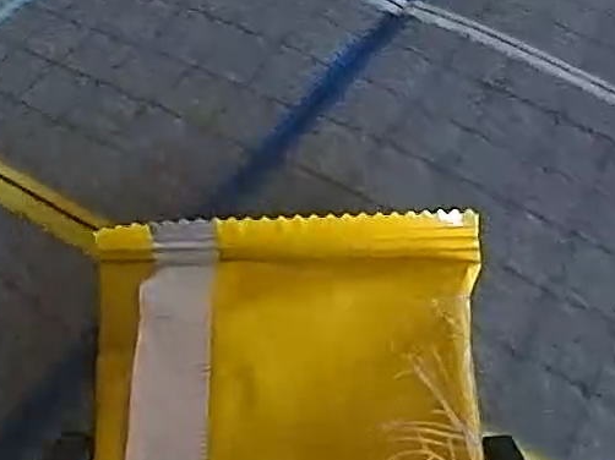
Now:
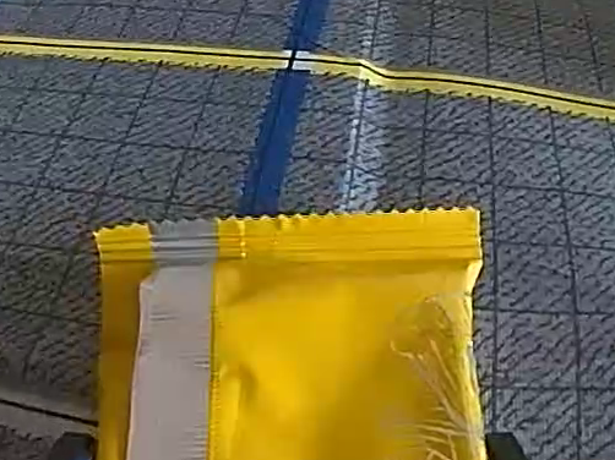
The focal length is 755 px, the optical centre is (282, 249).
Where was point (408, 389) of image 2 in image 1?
moved
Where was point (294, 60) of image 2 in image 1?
out of view
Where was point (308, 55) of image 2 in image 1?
out of view
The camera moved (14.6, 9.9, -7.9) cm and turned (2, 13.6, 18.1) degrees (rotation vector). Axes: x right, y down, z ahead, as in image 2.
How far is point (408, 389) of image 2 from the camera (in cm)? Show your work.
In image 1: it moved, so can't triangulate
Estimated depth ~ 11.1 cm
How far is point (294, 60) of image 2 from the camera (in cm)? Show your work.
In image 1: out of view, so can't triangulate
Estimated depth ~ 19.6 cm
